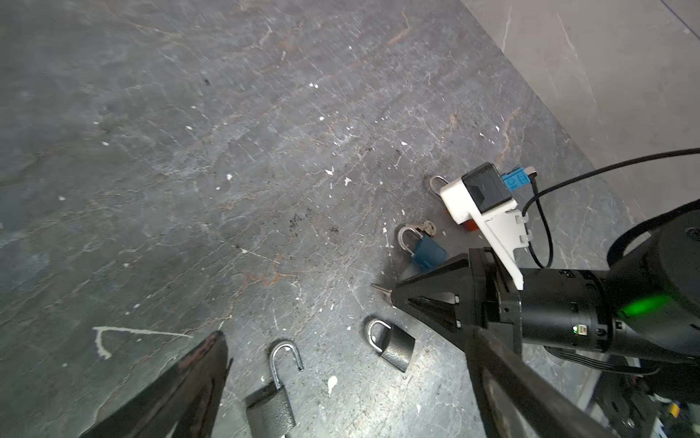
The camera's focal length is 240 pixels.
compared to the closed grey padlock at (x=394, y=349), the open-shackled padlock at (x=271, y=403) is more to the left in this shot.
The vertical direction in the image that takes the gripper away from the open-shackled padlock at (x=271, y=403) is up.
